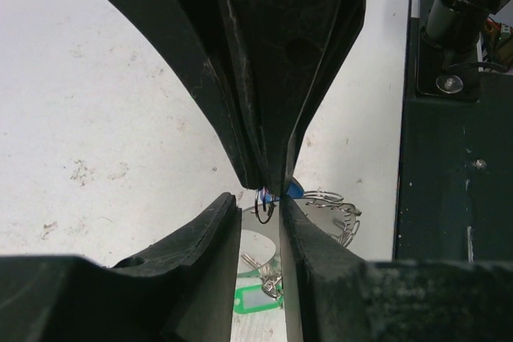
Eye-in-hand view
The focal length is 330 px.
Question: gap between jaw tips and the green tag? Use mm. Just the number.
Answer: 185

